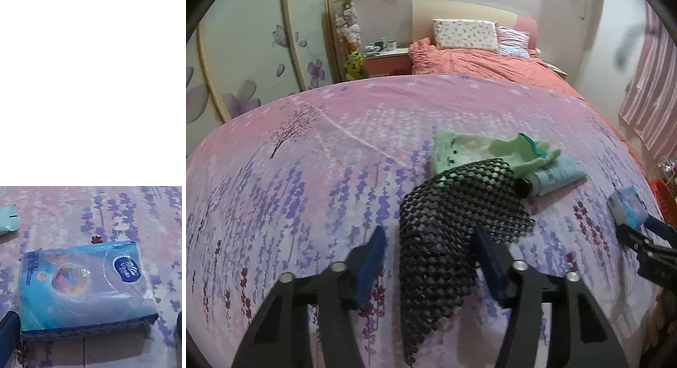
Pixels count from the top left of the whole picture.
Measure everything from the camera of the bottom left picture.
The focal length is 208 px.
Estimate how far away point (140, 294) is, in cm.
10.4
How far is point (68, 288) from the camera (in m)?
0.107
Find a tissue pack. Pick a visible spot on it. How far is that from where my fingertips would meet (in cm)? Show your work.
Where the fingertips would meet: at (102, 314), depth ≈ 12.9 cm
Tissue pack: at (84, 286), depth ≈ 10.8 cm
Forward = object depth - fingertip depth = 10.8 - 12.9 = -2.1 cm
Right of the fingertips ≈ -0.9 cm
Down from the fingertips ≈ -2.1 cm
Total distance = √(forward² + right² + down²) = √((-2.1)² + (-0.9)² + (-2.1)²) = 3.1 cm
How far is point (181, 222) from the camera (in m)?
0.165
